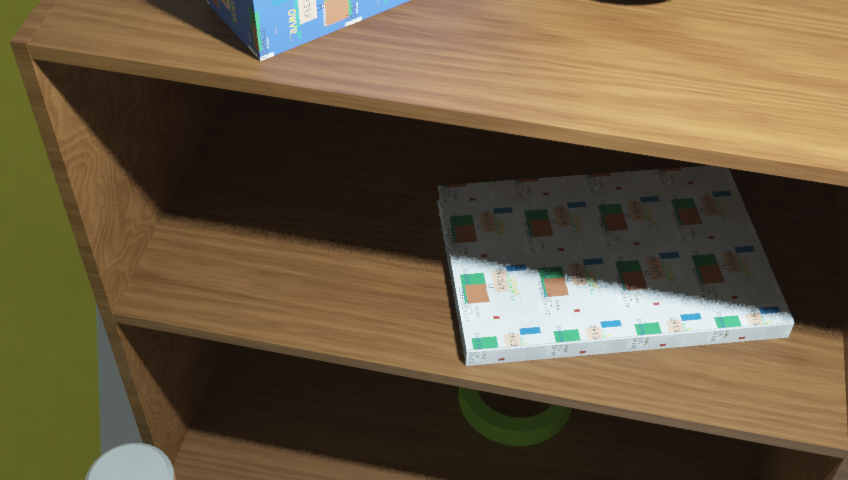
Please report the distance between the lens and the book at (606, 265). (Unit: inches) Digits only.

30.8

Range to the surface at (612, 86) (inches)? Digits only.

22.7

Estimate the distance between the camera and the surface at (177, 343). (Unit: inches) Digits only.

35.9

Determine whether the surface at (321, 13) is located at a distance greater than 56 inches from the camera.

No

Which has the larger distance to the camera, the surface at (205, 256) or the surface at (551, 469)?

surface at (551, 469)

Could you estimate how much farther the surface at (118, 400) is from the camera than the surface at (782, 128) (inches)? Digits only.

17.8

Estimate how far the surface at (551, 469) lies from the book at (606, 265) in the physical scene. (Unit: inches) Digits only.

9.9

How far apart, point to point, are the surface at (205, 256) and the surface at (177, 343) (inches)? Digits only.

5.4

